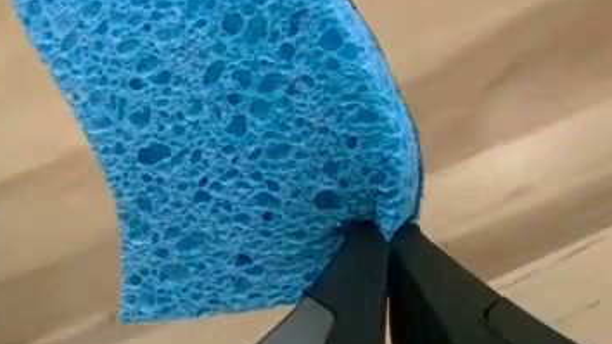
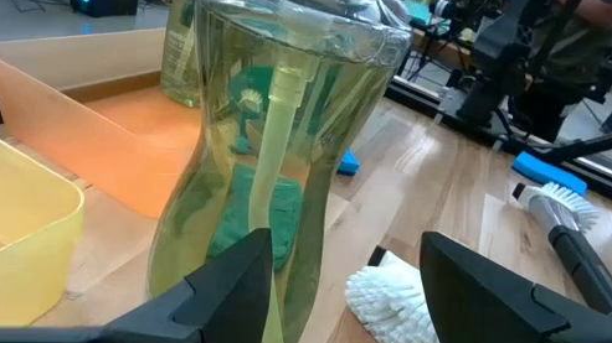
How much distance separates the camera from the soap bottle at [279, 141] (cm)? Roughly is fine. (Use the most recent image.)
roughly 11 cm
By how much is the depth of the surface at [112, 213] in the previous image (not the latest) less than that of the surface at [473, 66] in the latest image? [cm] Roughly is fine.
50 cm
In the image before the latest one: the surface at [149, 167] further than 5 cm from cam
yes
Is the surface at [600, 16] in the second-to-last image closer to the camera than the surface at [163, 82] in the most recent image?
yes
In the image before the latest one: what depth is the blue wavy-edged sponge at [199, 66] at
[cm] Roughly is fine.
roughly 11 cm
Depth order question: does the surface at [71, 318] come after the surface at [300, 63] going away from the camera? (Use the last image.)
yes
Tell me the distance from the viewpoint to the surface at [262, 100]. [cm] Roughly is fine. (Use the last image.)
roughly 11 cm
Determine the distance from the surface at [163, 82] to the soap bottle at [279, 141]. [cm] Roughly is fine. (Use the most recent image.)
roughly 40 cm
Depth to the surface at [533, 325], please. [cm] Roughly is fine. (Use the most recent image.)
roughly 6 cm
